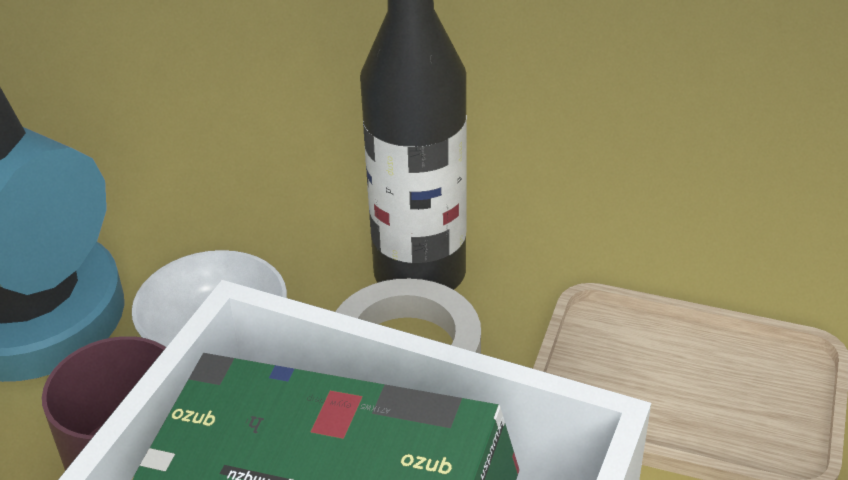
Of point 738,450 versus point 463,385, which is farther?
point 738,450

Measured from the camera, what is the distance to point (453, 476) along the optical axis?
0.528m

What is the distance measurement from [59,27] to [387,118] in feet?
1.973

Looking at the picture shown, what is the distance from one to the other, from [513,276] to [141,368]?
0.306 m

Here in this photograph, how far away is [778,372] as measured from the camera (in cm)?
84.3

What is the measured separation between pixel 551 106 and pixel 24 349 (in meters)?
0.542

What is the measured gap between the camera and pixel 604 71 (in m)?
1.163

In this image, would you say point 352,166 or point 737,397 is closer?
point 737,397

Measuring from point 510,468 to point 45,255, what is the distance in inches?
15.89

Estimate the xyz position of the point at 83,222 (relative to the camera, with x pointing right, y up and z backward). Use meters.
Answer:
(-0.246, 0.013, -0.833)

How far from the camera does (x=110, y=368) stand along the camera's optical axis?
2.604 ft

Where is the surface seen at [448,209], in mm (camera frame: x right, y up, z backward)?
(18, 23, -865)

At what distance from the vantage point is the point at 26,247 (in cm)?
79.4

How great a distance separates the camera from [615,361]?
855 mm

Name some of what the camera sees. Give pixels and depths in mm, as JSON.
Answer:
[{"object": "tray", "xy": [708, 382], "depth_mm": 837}]

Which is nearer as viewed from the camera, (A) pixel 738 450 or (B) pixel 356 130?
(A) pixel 738 450

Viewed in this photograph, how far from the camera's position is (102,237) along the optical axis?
3.224 feet

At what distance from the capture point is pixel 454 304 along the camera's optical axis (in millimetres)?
875
